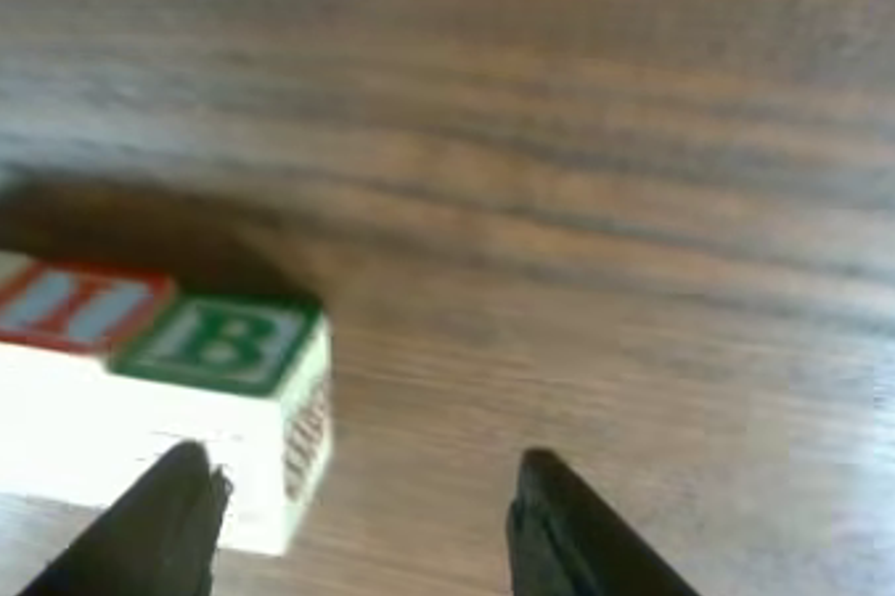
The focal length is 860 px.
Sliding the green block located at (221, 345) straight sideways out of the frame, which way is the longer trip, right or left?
right
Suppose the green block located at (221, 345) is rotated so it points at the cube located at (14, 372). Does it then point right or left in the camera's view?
left
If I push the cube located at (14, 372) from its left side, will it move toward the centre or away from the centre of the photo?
toward the centre
